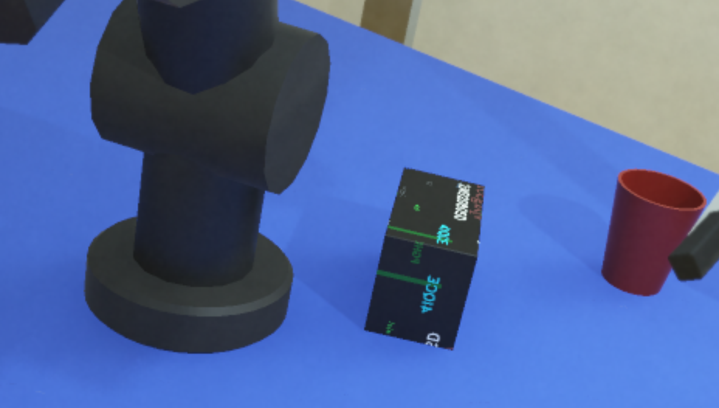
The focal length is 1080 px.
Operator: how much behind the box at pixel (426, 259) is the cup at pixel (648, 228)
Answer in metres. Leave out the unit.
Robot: 0.122
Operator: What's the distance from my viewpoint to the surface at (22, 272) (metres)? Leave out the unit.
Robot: 0.750
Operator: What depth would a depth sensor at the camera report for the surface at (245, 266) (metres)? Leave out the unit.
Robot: 0.722
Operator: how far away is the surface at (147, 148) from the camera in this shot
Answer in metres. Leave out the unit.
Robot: 0.675
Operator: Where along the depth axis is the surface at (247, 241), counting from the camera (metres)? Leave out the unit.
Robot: 0.710
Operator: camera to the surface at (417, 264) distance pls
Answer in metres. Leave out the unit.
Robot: 0.731
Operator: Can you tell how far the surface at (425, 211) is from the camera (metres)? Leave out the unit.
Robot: 0.769
